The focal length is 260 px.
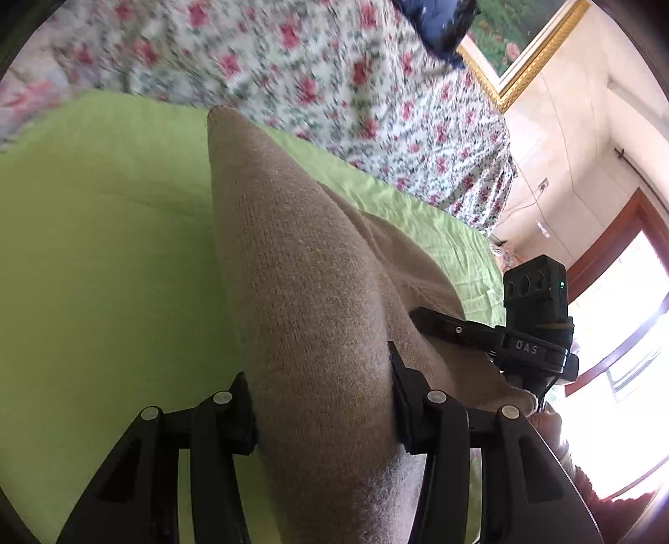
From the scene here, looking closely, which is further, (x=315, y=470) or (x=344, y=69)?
(x=344, y=69)

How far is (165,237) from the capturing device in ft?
0.63

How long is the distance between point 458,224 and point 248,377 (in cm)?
76.3

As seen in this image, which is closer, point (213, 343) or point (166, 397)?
point (166, 397)

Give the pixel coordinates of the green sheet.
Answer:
(104, 272)

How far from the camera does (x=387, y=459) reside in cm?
7.4

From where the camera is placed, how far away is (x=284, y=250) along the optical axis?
0.313 ft

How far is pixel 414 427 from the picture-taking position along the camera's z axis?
2.86 inches

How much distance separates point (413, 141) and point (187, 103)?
461mm

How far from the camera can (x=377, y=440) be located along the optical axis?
2.98 inches

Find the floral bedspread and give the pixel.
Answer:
(326, 75)

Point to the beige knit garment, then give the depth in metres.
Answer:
[309, 293], 0.089 metres

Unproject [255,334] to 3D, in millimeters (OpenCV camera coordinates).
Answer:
(-25, 18, 84)

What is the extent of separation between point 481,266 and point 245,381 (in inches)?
28.54

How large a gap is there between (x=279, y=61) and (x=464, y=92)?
0.46 m

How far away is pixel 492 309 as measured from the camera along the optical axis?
0.52 metres

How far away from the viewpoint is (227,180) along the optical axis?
117mm

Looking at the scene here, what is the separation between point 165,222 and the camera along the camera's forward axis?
0.649 feet

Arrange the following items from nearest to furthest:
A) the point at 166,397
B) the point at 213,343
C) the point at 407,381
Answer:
the point at 407,381 < the point at 166,397 < the point at 213,343

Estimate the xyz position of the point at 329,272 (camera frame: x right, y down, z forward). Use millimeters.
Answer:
(0, -3, 95)
